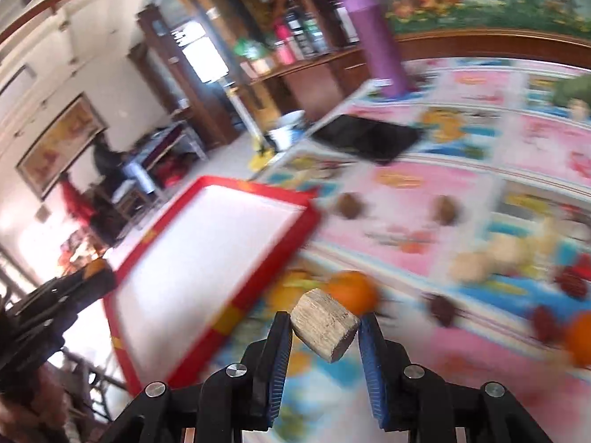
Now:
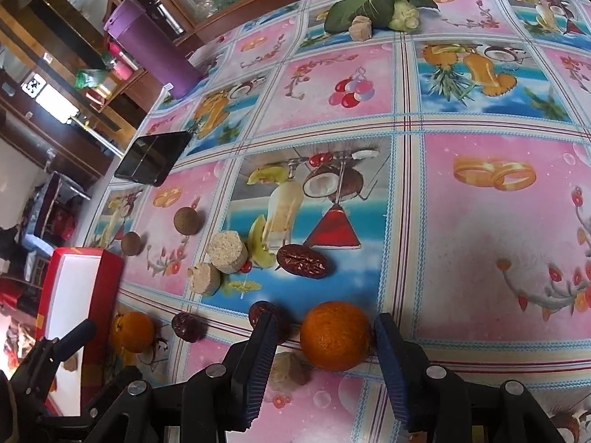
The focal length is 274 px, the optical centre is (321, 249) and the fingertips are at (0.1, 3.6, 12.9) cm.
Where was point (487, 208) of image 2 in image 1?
out of view
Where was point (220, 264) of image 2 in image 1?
[492, 261]
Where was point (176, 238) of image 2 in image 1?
[417, 221]
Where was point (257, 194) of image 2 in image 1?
[517, 214]
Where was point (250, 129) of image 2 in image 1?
[501, 158]
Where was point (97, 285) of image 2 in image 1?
[293, 231]
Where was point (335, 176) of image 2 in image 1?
[587, 228]
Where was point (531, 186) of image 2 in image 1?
out of view
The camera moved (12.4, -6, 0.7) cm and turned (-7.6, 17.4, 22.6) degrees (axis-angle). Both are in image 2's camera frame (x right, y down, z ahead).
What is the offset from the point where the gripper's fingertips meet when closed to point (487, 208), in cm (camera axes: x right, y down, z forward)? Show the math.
Match in image 1: out of view, so can't triangulate
Depth by eye ≈ 13.0 cm
Right of the camera ≈ 9.2 cm
Down from the camera ≈ -2.2 cm
Offset = (right, down, depth) - fingertips = (9.2, -2.2, 13.0) - (0.1, 3.6, 12.9) = (9.1, -5.8, 0.1) cm
Between the fingers? no
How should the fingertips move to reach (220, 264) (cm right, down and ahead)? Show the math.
Match in image 1: (492, 261)
Lens distortion: too large to triangulate
Depth by eye ≈ 16.7 cm
Right of the camera ≈ -6.5 cm
Down from the camera ≈ 1.0 cm
Offset = (right, down, depth) - fingertips = (-6.5, 1.0, 16.7) - (0.1, 3.6, 12.9) = (-6.6, -2.6, 3.8) cm
Between the fingers? no
